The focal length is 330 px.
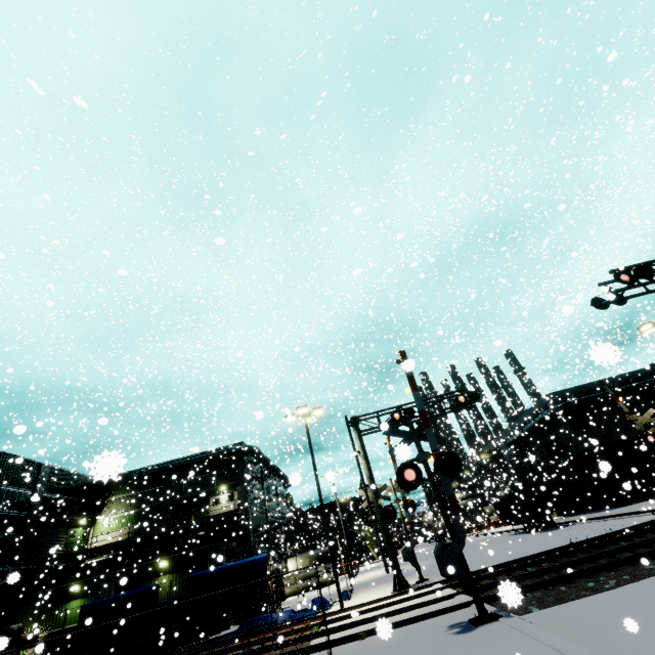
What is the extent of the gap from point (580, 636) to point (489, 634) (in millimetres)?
1642

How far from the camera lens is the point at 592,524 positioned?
962 inches

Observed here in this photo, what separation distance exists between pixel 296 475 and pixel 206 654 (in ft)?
48.5

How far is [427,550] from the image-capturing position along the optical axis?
55.5 m

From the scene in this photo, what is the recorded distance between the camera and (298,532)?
226 ft

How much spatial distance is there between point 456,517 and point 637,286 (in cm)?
1157

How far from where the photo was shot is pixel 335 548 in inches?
2611

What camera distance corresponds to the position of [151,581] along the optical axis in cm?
2414

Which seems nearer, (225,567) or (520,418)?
(225,567)

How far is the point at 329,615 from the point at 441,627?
8.62 metres

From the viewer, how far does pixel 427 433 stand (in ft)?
33.8

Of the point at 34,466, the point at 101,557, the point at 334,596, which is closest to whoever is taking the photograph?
the point at 334,596

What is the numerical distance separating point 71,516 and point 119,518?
4.23 metres

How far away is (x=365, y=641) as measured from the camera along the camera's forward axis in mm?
8953

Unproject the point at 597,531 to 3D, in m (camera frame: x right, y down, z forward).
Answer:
(16.38, 12.40, 19.89)

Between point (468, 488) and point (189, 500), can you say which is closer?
point (189, 500)

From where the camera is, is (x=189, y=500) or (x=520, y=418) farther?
(x=520, y=418)

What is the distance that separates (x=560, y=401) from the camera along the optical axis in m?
33.8

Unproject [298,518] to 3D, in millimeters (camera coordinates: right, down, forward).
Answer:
(-6312, 41307, 70875)

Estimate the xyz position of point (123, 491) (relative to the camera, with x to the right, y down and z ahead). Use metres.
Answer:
(-22.15, 17.82, 35.53)

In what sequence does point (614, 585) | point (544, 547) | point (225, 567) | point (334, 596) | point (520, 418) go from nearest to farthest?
1. point (614, 585)
2. point (225, 567)
3. point (544, 547)
4. point (334, 596)
5. point (520, 418)

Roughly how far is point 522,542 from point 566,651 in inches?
1025

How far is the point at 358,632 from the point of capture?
9352mm
